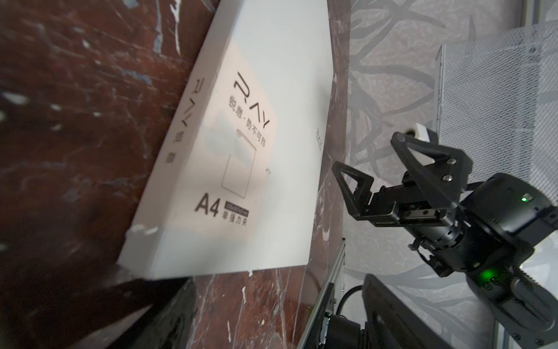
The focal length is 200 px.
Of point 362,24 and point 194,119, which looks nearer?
point 194,119

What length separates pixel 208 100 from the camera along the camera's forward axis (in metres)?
0.078

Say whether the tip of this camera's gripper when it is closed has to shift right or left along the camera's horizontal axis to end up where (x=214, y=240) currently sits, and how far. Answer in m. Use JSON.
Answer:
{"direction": "left", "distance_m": 0.028}

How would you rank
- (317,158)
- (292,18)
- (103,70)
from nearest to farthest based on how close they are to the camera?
(103,70) → (292,18) → (317,158)

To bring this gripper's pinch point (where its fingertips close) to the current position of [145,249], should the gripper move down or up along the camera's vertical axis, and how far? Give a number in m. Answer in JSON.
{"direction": "up", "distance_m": 0.027}

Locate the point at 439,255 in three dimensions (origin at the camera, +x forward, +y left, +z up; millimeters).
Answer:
(255, -211, -100)

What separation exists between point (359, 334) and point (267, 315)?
0.755ft

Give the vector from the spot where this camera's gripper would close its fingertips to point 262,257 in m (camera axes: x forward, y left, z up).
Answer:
(0.038, 0.010, -0.002)

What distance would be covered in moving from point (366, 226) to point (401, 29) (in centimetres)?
52.1

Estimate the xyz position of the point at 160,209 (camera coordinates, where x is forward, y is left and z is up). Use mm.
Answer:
(68, 41, -12)

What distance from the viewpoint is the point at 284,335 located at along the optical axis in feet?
0.697

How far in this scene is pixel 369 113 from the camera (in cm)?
57.0

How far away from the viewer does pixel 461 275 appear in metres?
0.499

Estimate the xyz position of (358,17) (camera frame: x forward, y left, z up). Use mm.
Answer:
(568, -233, 425)

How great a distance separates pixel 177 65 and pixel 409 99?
2.008 feet

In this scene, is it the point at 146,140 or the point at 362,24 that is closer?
the point at 146,140

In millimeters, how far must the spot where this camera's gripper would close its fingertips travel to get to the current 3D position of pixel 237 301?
56

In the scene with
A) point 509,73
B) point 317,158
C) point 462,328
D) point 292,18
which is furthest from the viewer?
point 462,328

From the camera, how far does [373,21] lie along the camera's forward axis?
0.553m

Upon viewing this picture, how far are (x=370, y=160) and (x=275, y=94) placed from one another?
51.9cm

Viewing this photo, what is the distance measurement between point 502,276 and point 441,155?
15.3 centimetres

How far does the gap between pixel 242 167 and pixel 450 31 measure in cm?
67.0

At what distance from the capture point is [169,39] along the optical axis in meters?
0.082

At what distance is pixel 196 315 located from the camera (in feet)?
0.333

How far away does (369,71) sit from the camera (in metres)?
0.564

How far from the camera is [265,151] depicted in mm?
125
